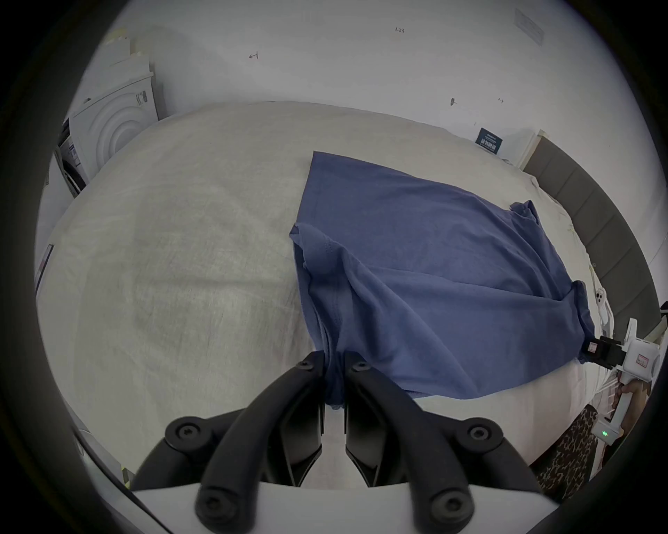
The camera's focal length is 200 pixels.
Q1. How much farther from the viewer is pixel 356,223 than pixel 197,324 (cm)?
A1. 8.3 cm

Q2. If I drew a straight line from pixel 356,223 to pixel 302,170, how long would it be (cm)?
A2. 13.5 cm

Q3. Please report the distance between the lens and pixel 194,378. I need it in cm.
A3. 11.7 cm

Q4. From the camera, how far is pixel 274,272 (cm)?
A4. 18.1 cm

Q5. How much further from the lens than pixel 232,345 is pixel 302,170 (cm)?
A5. 14.1 cm

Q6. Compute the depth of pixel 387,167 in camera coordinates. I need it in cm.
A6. 32.4 cm

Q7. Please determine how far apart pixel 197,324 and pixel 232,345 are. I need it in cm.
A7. 4.0 cm

